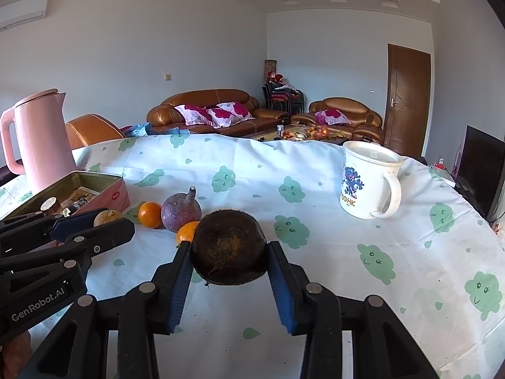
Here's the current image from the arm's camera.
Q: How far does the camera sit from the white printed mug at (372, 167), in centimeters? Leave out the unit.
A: 23.2
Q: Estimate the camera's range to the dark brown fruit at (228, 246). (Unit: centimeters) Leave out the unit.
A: 10.8
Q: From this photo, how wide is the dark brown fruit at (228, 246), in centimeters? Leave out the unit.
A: 4.0
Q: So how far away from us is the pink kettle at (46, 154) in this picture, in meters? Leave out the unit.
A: 0.330
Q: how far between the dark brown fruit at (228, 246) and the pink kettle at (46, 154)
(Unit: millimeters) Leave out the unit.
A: 460
